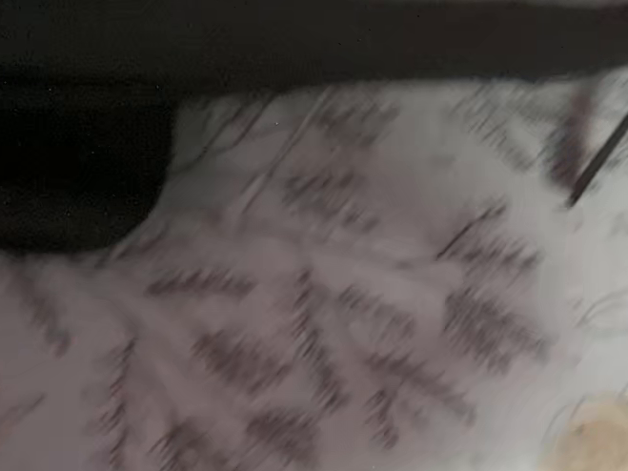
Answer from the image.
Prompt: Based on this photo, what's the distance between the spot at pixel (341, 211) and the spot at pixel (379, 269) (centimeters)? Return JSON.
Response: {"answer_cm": 1.3}

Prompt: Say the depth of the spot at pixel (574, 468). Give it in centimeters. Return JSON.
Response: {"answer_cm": 12.9}

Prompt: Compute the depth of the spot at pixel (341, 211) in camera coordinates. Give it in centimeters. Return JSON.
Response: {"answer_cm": 12.3}

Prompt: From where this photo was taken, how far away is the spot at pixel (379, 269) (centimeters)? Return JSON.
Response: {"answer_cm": 12.4}

